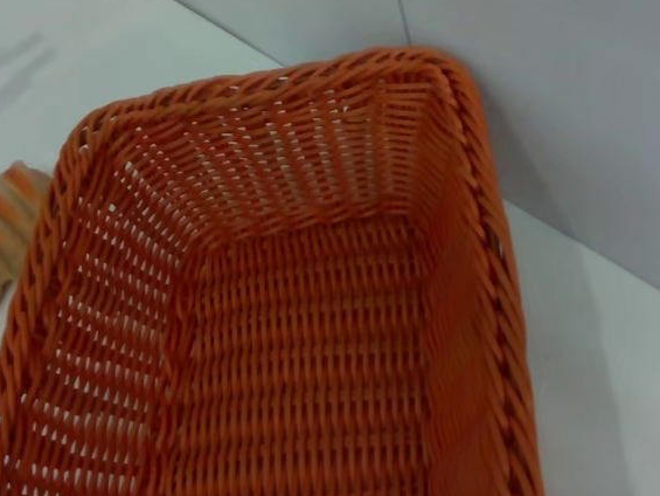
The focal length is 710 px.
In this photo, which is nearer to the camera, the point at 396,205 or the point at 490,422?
the point at 490,422

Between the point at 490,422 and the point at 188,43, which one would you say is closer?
the point at 490,422

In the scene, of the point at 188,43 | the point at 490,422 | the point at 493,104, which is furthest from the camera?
the point at 188,43

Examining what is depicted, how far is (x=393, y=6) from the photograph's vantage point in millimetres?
321

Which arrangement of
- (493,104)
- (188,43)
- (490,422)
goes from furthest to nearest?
(188,43)
(493,104)
(490,422)

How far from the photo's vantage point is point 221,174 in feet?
1.23

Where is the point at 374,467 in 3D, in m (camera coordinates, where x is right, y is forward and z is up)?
(0.019, 0.305, -0.095)

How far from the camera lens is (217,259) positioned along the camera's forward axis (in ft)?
1.29

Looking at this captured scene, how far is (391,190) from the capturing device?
36.5 cm

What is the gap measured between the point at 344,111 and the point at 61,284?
0.495 ft

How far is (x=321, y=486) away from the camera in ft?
1.00

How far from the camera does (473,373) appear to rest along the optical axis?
0.26 meters

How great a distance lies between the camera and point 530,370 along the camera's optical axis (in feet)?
1.04

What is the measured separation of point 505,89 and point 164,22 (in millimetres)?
331

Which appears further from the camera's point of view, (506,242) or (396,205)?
(396,205)

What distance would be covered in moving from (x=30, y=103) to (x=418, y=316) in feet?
1.15

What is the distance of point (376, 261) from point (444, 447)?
4.24 inches

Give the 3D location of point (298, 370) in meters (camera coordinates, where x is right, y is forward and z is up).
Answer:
(-0.015, 0.340, -0.059)

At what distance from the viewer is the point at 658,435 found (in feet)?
0.94

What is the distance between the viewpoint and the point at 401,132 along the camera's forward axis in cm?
33.9

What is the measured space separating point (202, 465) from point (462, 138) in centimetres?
18.6

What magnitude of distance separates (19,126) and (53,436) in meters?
0.29

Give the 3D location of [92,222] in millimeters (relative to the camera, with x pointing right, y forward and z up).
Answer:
(-113, 345, 12)
